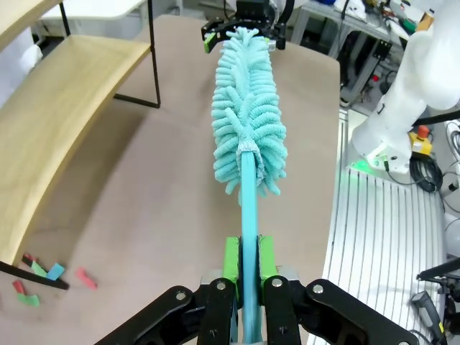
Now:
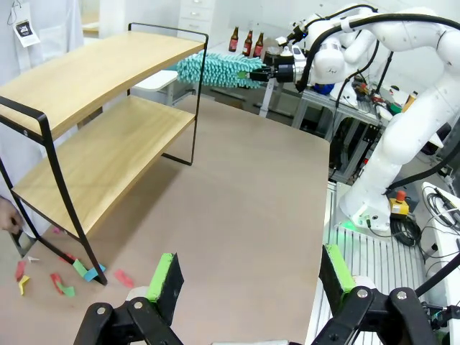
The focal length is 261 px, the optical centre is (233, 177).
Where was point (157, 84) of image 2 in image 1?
[122, 9]
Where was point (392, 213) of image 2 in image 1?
[413, 152]
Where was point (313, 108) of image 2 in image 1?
[315, 19]
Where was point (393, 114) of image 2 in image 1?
[408, 33]
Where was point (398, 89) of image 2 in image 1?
[409, 4]
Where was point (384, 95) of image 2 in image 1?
[395, 10]
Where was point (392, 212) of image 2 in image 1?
[412, 151]
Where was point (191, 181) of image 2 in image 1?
[160, 130]
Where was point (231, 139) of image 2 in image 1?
[213, 65]
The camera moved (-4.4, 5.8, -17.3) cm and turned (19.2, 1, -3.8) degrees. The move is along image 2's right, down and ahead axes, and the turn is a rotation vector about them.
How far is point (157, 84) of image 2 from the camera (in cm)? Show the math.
Same point in image 1: (122, 9)
Lens distortion: too large to triangulate
Depth by eye ≈ 106.9 cm
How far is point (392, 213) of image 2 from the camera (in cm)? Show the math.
Same point in image 1: (413, 152)
Lens distortion: too large to triangulate
Depth by eye ≈ 88.9 cm
